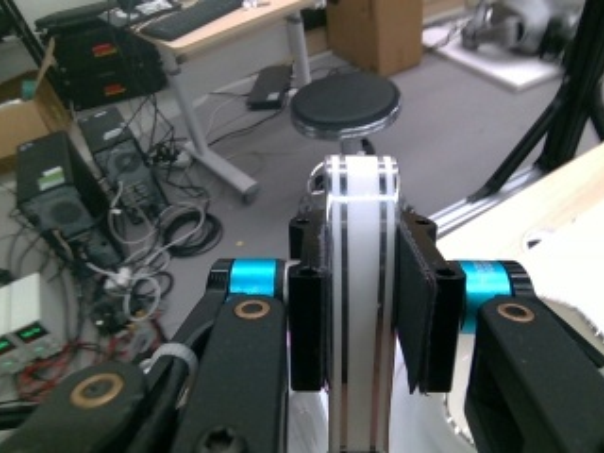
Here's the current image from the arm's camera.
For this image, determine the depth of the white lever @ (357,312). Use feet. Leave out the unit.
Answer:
0.3
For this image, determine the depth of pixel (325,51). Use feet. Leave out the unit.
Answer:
8.6
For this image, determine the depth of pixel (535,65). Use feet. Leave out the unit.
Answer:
6.6
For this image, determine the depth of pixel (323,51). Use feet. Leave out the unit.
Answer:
8.6
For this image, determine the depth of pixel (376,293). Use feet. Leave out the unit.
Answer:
0.3
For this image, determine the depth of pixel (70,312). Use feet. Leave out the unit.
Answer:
4.3
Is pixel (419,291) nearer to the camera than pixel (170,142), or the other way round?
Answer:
pixel (419,291)
